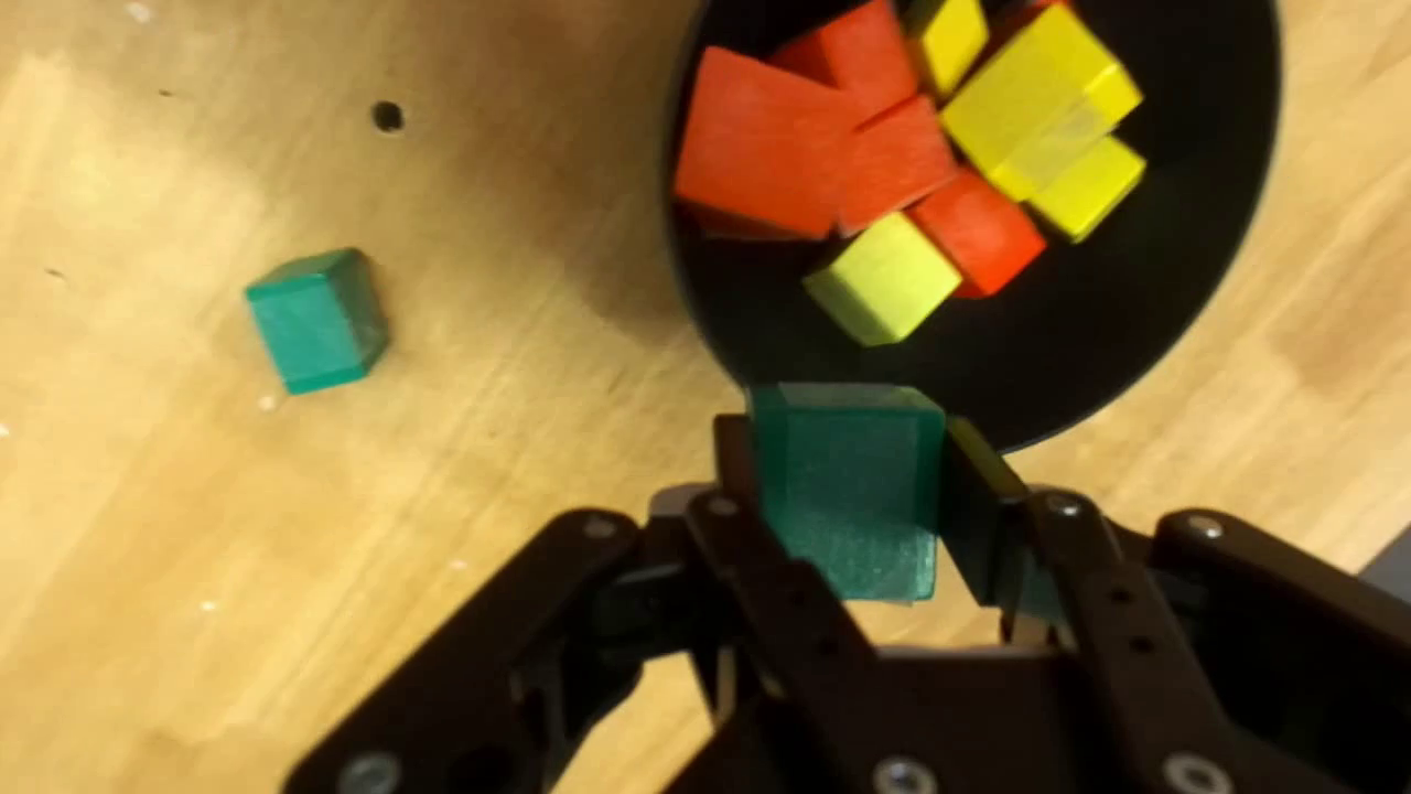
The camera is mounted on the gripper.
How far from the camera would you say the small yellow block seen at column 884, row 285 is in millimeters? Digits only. 253
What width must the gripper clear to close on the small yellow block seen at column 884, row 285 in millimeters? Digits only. 40
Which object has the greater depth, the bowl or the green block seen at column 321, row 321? bowl
